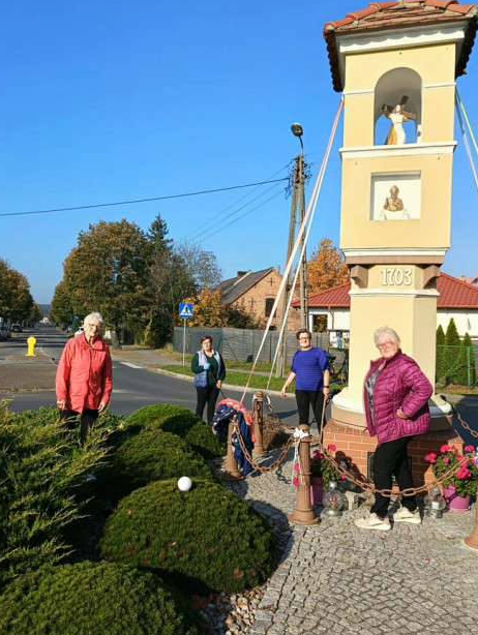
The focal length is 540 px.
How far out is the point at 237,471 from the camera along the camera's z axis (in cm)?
620

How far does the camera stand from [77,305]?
47.7 m

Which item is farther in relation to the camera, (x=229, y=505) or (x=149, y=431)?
(x=149, y=431)

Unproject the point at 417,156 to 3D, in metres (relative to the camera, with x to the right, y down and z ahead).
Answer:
(2.00, -1.80, 6.13)

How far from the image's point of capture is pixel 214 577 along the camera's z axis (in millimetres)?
3472

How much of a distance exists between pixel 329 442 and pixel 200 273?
33.0m

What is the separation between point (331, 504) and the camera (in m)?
5.03

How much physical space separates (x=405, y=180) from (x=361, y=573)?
430cm

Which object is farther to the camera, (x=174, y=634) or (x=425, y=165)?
(x=425, y=165)

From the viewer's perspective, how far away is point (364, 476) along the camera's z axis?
572 cm

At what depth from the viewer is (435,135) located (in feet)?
20.0

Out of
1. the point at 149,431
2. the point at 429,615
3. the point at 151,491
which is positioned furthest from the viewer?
the point at 149,431

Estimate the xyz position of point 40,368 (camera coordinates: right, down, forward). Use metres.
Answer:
(-7.43, 1.92, 20.17)

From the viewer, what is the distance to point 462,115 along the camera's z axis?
6.26 m

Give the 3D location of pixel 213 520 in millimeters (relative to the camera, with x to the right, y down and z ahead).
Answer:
(-171, 1358, 3644)

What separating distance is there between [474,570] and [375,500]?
3.36 feet

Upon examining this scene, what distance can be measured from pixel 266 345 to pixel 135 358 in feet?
27.4

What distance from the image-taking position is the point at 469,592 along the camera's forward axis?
3655mm

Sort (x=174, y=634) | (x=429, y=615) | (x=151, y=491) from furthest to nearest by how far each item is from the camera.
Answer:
(x=151, y=491)
(x=429, y=615)
(x=174, y=634)

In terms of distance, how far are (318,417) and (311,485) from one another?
231 cm

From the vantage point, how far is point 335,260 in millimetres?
46747

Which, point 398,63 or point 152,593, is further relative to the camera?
point 398,63

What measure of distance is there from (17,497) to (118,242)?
36.0 meters
